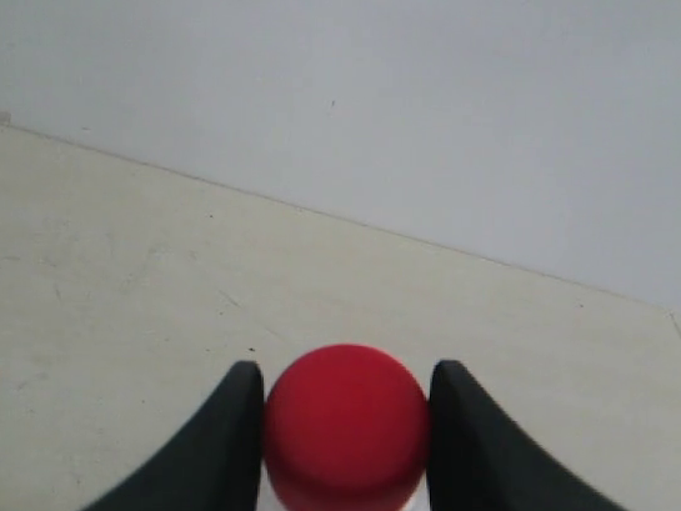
Query: How far back from the lens is the red cap near (346, 436)?
Result: 0.105 metres
Query: Q: distance between the red cap near (346, 436) and pixel (18, 31)?
Result: 0.382 metres
Query: How far does the camera sit from pixel (445, 425)?
Result: 0.106 metres
